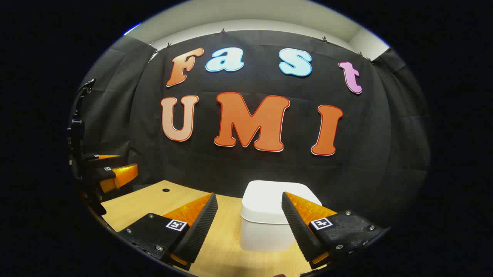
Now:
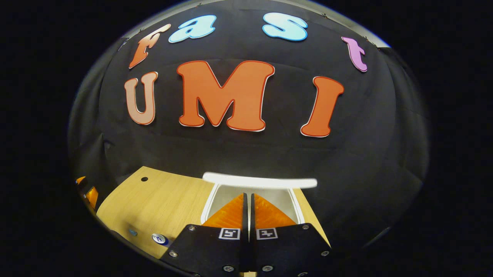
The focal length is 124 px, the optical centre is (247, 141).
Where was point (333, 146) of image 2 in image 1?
[339, 162]
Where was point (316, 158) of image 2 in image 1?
[325, 173]
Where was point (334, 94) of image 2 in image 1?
[335, 118]
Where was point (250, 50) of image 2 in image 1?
[271, 88]
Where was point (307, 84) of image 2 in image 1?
[314, 112]
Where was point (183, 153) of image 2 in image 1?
[211, 169]
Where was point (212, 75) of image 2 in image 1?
[245, 106]
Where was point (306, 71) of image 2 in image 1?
[312, 101]
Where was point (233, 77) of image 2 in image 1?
[260, 108]
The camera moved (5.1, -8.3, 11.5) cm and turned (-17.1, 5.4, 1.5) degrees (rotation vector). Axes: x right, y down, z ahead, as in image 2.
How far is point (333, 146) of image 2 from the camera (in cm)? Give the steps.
In image 1: (339, 162)
Lens distortion: too large to triangulate
Depth by eye ≈ 50.7 cm
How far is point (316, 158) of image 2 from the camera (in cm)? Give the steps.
In image 1: (325, 173)
Lens distortion: too large to triangulate
Depth by eye ≈ 54.3 cm
